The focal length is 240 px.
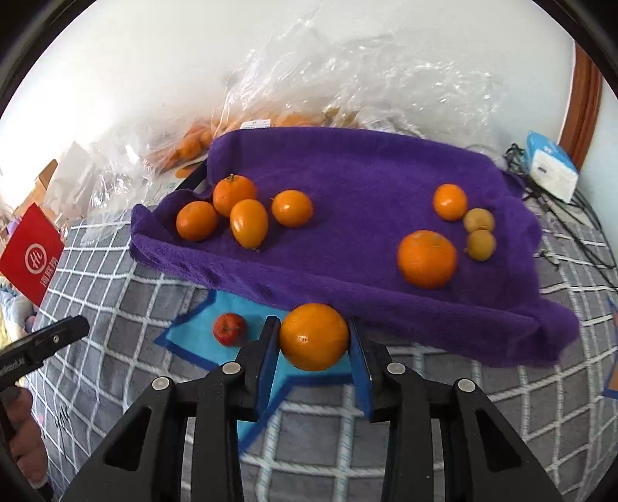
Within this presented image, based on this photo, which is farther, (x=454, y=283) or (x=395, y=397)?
(x=454, y=283)

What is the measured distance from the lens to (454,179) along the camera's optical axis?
0.219 meters

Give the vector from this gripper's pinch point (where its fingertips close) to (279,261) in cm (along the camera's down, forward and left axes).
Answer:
(-3.8, 5.0, 2.7)

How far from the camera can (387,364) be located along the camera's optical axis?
0.258ft

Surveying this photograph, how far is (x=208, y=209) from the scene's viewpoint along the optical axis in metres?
0.194

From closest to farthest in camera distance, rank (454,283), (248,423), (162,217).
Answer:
(248,423), (454,283), (162,217)

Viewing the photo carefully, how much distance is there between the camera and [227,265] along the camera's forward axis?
0.475 feet

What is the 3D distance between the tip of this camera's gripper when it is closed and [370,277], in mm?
58

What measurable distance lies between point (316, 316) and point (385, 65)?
0.355 m

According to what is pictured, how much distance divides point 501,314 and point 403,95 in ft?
1.004

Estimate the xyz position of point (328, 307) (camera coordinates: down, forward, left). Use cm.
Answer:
(2.1, 11.4, -0.7)

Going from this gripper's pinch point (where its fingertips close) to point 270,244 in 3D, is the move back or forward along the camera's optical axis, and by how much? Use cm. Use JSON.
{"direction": "forward", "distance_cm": 6.1}

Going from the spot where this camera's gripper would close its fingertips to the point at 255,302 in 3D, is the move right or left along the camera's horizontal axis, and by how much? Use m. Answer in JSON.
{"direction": "left", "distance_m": 0.043}

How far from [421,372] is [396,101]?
1.070ft

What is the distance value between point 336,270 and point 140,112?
0.556 meters

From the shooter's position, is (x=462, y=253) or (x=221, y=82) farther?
(x=221, y=82)

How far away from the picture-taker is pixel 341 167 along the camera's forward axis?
0.250 m

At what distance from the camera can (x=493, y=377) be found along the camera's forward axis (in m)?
0.111

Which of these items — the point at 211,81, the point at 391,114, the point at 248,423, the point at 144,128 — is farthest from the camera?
the point at 211,81

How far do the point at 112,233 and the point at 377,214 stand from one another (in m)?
0.329

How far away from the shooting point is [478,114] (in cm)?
23.7

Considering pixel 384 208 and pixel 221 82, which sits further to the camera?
pixel 221 82

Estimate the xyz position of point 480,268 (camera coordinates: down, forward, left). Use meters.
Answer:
(0.004, 0.156, -0.133)

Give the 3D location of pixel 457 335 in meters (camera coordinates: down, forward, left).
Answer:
(0.042, 0.117, -0.084)

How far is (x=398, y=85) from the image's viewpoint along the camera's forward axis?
0.817 feet

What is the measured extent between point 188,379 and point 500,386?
0.700 ft

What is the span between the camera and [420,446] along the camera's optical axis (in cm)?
4.2
